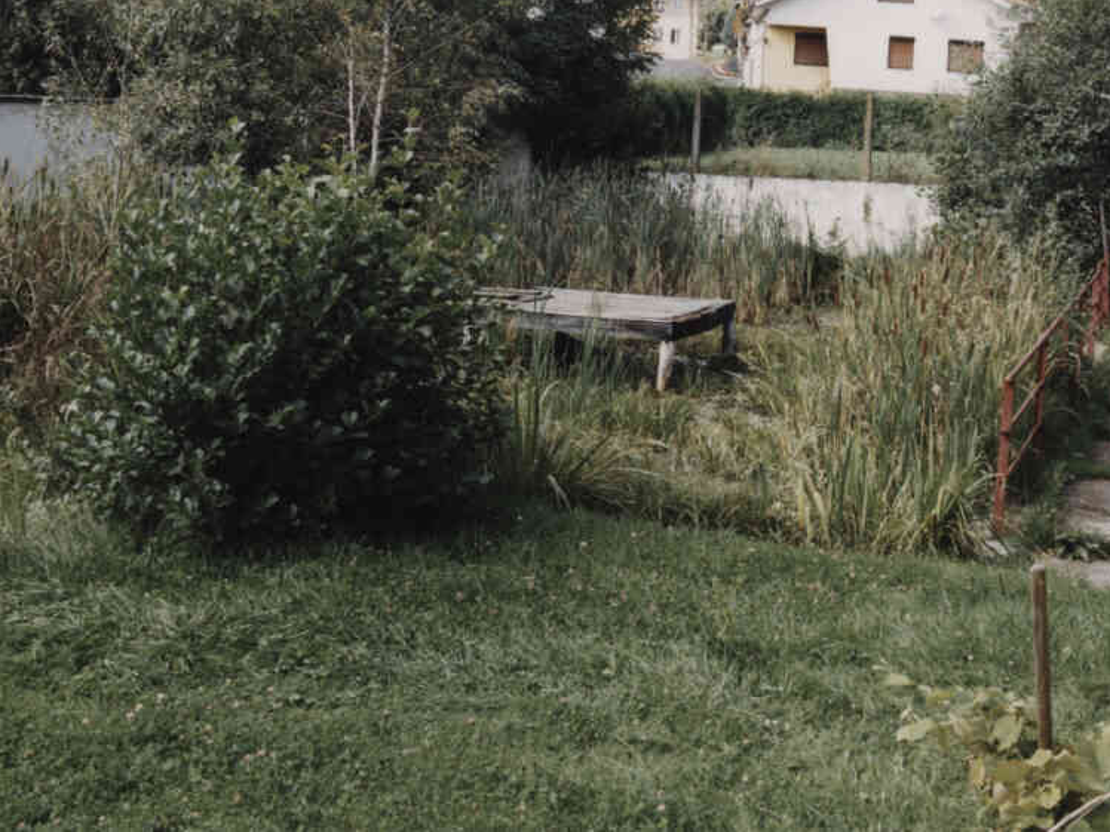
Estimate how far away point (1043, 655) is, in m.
2.797
